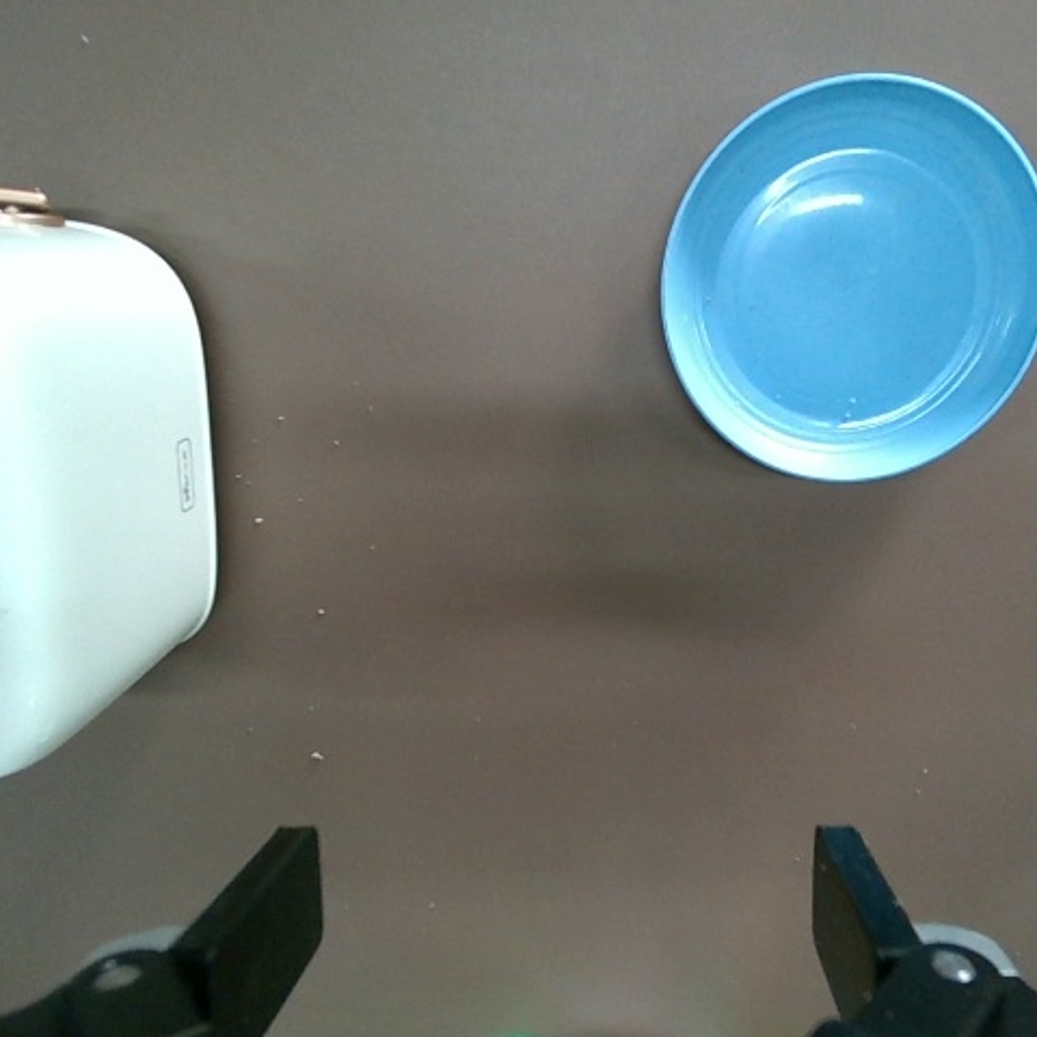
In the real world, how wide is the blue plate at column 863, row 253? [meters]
I'd put it at 0.198 meters.
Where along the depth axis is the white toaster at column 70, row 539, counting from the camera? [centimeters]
33.6 centimeters from the camera.
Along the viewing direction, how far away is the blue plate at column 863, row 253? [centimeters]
Its depth is about 43.1 centimeters.
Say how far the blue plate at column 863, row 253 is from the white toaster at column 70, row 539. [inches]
Close to 15.3 inches.
